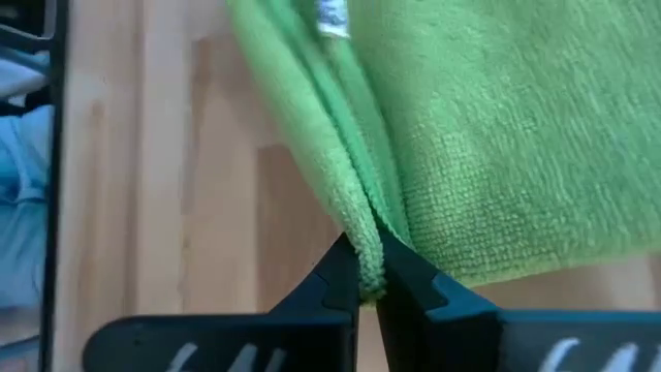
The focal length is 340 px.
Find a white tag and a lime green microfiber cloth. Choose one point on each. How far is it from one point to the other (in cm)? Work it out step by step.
White tag: at (334, 17), depth ≈ 13.1 cm
Lime green microfiber cloth: at (469, 118), depth ≈ 10.5 cm
Difference in the image plane ≈ 6.2 cm
Depth difference = 13.1 - 10.5 = 2.6 cm
Distance = sqrt(difference in the image plane^2 + depth difference^2) = sqrt(6.2^2 + 2.6^2) = 6.7 cm
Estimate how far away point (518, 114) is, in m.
0.10
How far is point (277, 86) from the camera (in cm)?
12.3
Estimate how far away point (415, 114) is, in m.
0.11
